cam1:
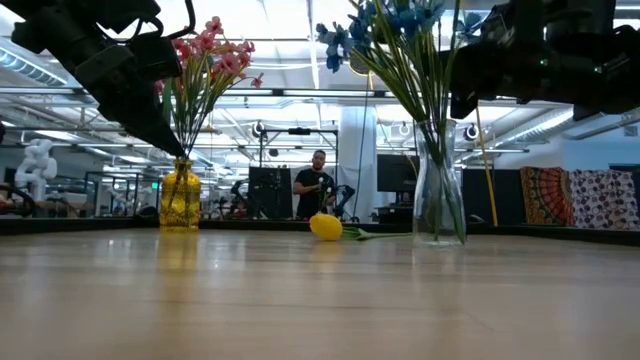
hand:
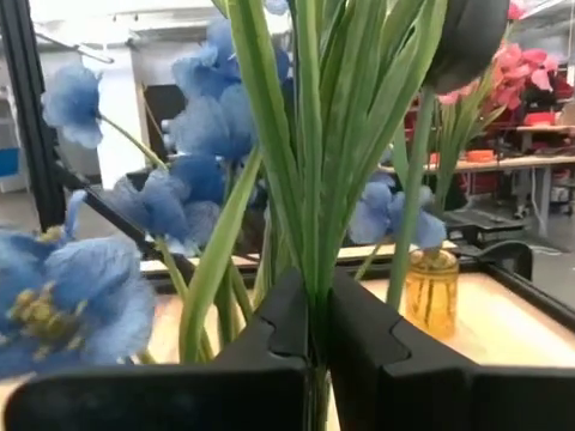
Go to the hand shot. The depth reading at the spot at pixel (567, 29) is 13 feet.
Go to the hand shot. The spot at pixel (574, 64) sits 13 feet from the camera.
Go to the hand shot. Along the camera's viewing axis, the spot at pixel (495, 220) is 7 feet out.
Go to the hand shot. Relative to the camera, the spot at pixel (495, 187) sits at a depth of 12 feet.
